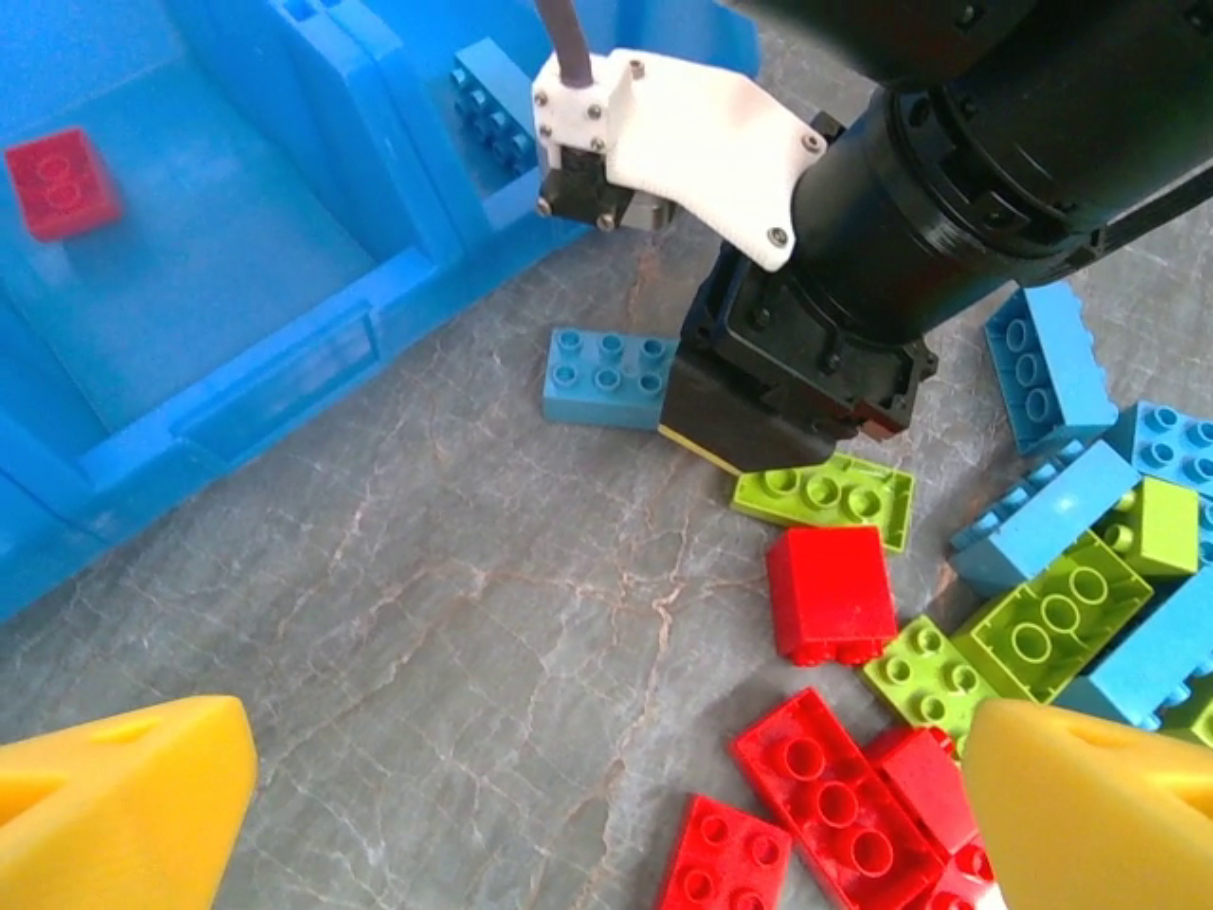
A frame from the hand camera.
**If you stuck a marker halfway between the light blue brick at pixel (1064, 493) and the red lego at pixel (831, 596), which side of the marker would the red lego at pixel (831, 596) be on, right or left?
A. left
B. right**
A

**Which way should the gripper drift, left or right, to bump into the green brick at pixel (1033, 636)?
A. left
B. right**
B

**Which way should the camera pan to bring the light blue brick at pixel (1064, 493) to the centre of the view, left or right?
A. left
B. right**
B

